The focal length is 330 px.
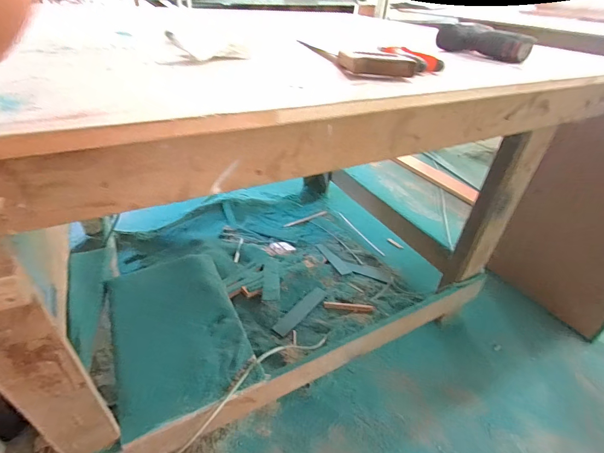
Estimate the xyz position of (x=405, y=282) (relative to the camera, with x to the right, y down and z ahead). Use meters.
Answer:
(0.399, 0.217, 1.268)

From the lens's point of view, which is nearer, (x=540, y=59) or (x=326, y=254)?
(x=540, y=59)

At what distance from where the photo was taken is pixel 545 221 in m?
1.25

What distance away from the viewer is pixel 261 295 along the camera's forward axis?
1064 mm

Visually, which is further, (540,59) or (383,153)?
(540,59)

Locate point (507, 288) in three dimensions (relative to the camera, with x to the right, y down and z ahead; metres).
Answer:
(0.869, 0.260, 1.388)

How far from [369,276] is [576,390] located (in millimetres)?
685

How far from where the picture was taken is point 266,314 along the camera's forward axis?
109.1 cm

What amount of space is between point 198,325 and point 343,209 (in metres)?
1.02

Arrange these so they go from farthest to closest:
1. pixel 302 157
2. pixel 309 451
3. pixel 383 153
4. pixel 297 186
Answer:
1. pixel 297 186
2. pixel 309 451
3. pixel 383 153
4. pixel 302 157

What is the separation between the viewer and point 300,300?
1.15 metres

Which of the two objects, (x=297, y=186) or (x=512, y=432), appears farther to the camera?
(x=297, y=186)

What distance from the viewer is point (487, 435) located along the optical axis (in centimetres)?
84.5

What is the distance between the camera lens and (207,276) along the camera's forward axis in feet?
3.09

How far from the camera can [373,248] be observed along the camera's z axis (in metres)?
1.42

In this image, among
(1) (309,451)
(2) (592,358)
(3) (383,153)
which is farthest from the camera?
(2) (592,358)

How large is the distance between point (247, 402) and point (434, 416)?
50.8cm

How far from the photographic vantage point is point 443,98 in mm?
424

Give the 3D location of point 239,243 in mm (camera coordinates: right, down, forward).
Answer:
(-246, 68, 1301)

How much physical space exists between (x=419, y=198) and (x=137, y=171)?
169.4cm

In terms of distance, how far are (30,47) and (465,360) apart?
1253mm

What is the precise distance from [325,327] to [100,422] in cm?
66.8

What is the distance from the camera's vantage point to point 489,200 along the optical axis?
86.6cm
